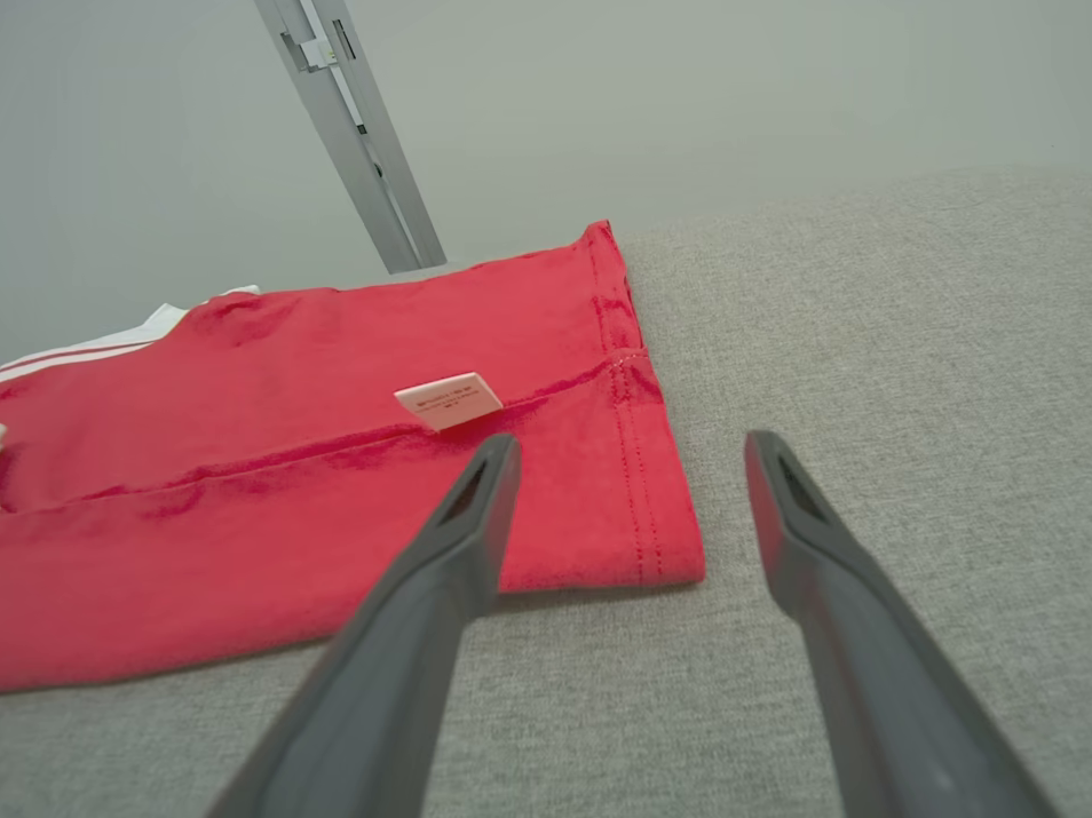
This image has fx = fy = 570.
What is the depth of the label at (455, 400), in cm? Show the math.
Actual size ~ 2.9 cm
Edges: (411, 413), (492, 390)
Size in the image = sqrt((492 - 411)**2 + (413 - 390)**2) = 84 px
Depth = focal length * actual size / size in the image = 570 * 2.9 / 84 = 19.7 cm
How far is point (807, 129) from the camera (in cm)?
61.6
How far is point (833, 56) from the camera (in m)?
0.570
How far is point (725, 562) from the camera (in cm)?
16.5
